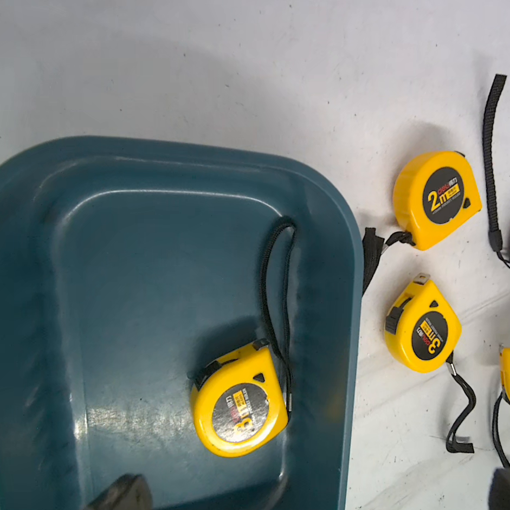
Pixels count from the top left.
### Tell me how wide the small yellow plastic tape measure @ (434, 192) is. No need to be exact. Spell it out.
six centimetres

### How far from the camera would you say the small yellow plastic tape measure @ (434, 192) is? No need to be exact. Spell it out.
twenty-four centimetres

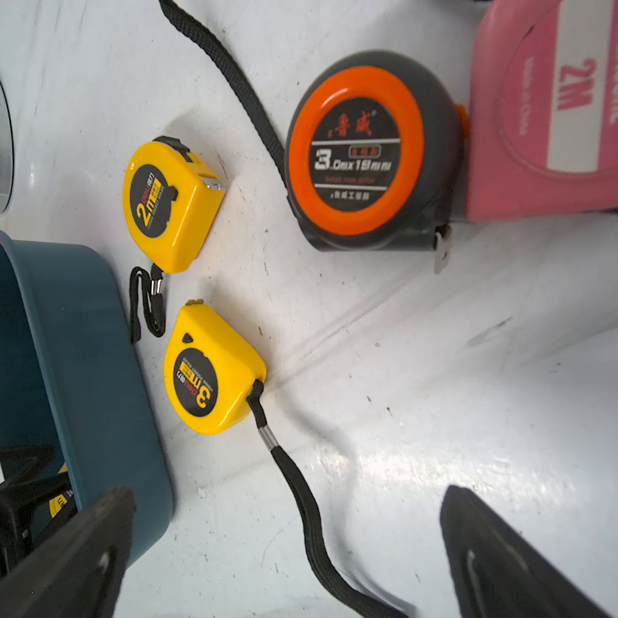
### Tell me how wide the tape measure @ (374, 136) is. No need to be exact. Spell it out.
five centimetres

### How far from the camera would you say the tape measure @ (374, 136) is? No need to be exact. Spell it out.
ten centimetres

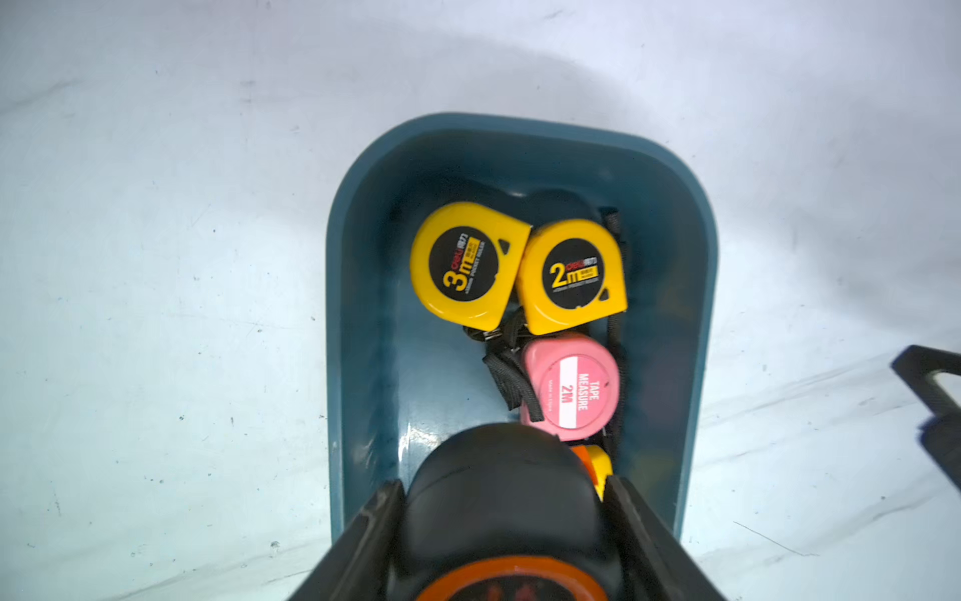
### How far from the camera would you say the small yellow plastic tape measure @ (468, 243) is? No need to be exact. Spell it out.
sixteen centimetres

